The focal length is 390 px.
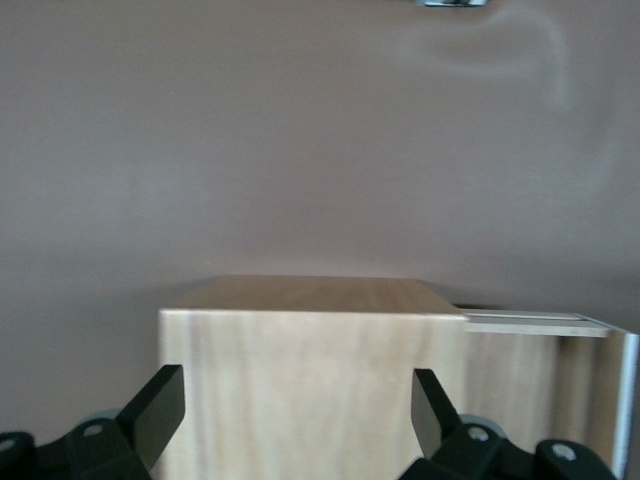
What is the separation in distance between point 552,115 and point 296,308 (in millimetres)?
448

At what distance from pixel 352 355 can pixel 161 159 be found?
15.13 inches

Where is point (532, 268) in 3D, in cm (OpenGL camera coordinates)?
(29.1, -3.4, -53.5)

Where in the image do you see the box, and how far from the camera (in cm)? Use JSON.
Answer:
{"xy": [311, 371], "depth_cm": 32.9}

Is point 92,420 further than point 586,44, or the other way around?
point 586,44

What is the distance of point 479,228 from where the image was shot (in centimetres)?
53.2

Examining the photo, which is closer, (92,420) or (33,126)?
(92,420)

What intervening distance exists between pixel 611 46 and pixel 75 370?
86.7cm

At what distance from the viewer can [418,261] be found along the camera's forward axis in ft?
1.756

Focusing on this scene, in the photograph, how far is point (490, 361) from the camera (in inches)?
21.37

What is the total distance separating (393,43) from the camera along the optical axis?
52.1cm

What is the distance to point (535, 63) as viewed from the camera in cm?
52.0

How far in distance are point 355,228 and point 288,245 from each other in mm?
95

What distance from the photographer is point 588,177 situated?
527mm

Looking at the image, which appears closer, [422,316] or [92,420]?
[92,420]

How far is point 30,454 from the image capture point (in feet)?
0.326

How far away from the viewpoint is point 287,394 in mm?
330

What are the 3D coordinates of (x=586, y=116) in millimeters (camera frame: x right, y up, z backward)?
(359, 174, -523)
